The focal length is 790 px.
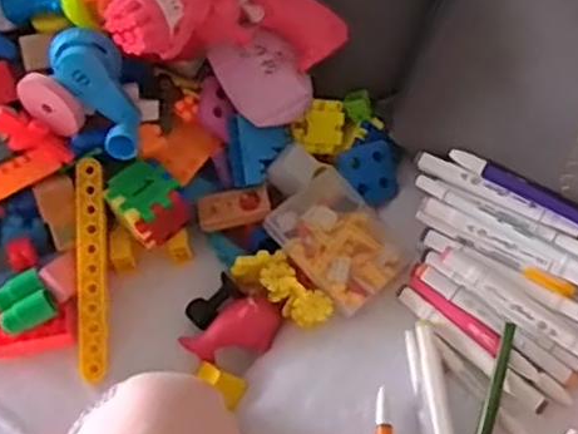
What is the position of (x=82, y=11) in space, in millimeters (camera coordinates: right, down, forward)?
(-158, -158, 627)

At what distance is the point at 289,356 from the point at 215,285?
9.3cm

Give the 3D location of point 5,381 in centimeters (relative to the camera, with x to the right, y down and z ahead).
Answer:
(-23.4, 13.7, 67.4)

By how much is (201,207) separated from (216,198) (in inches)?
0.68

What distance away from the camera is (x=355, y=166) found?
698 mm

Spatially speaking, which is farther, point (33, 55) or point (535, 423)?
point (33, 55)

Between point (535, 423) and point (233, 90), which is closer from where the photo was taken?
point (535, 423)

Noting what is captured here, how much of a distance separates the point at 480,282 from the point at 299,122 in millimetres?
214

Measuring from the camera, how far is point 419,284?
64.5 centimetres

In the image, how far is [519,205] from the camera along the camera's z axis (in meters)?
0.61

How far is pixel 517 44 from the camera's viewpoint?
60.3cm

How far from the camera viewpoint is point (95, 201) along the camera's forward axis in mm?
659

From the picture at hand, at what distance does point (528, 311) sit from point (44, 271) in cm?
38.9

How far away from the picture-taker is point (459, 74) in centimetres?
64.0

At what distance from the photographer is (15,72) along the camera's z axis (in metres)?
0.65

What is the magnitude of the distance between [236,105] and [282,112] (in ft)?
0.13

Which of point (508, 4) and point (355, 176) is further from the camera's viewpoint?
point (355, 176)

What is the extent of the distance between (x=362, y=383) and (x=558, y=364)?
0.15 m

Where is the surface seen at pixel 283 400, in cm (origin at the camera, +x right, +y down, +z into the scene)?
(-0.4, 14.7, 63.0)

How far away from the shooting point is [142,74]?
2.183ft

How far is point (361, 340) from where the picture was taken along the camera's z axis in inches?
25.02
